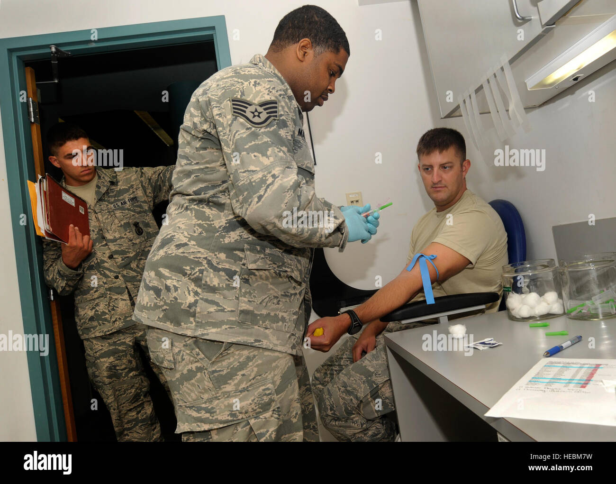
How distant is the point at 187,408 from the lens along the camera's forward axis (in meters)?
0.99

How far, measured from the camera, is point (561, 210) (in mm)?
1515

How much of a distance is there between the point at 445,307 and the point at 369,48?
1454 mm

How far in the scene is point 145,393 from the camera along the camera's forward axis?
2.32 meters

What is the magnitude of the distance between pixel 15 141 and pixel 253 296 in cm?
174

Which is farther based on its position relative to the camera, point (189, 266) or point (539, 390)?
point (189, 266)

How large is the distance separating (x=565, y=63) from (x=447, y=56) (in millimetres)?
574

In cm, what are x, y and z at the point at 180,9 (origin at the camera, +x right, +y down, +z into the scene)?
(-60, -109, 216)

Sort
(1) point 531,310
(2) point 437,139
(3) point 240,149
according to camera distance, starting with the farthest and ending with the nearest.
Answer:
(2) point 437,139 → (1) point 531,310 → (3) point 240,149

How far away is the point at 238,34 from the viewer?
7.11 feet

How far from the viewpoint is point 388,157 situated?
2230 millimetres

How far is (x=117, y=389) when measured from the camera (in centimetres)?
224

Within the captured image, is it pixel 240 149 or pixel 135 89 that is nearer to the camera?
pixel 240 149

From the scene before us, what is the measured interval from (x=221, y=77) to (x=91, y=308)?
1620 mm

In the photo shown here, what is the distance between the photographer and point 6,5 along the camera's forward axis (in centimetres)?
214

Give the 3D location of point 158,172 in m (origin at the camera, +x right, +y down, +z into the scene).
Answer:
(-0.79, -0.37, 2.45)

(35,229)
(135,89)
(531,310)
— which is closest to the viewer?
(531,310)

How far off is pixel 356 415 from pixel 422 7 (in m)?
1.55

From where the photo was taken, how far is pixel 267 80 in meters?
1.02

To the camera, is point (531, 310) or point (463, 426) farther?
point (463, 426)

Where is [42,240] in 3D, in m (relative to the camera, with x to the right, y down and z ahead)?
(-1.26, -0.01, 2.19)

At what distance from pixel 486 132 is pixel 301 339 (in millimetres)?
927

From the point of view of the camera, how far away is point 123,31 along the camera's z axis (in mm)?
2137
